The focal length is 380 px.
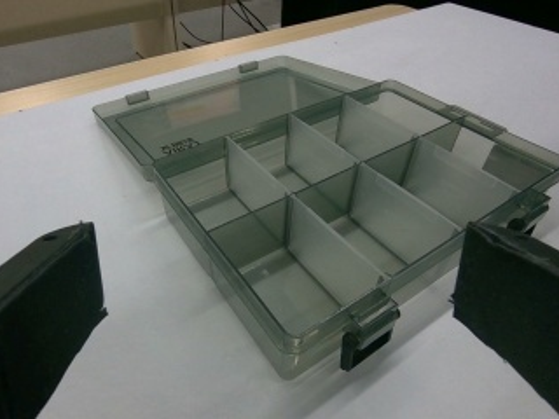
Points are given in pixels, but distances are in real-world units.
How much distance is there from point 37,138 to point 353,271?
0.882ft

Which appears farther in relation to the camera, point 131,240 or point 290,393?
point 131,240

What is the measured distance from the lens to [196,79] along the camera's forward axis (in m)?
0.366

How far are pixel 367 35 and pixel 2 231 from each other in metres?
0.447

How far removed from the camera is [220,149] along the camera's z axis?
23.2cm

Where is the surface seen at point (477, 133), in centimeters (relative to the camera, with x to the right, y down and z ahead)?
(12.9, -5.0, 25.8)

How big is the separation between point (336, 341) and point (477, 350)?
0.075 m

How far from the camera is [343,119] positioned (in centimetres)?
27.9

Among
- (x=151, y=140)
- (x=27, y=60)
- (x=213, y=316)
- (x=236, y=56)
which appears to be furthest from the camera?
(x=27, y=60)

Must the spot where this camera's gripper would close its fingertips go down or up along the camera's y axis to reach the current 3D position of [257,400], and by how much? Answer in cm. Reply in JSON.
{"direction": "down", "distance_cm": 7.4}

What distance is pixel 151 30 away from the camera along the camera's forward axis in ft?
5.846

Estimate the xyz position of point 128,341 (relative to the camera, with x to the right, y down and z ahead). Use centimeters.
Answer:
(-7.2, 6.3, 17.5)

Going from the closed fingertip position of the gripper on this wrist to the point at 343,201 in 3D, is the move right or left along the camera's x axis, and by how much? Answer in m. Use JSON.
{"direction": "right", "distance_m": 0.037}

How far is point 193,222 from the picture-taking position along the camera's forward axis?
180mm

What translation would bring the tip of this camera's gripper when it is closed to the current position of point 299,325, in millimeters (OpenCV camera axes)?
(10, 49, 72)

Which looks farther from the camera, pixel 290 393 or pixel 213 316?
pixel 213 316

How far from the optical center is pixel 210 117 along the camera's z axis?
32.1 centimetres

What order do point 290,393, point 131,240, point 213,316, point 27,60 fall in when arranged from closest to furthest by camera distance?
point 290,393 < point 213,316 < point 131,240 < point 27,60

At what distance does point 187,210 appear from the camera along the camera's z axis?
0.601 feet

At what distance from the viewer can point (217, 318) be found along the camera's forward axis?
188 mm

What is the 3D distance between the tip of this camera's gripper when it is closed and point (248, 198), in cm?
12.2

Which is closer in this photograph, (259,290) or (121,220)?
(259,290)

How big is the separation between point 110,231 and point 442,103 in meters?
0.237

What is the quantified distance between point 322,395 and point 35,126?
30.3 centimetres

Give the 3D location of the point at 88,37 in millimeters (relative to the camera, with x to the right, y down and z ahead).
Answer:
(-1188, -1070, 2248)

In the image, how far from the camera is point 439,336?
19.0cm
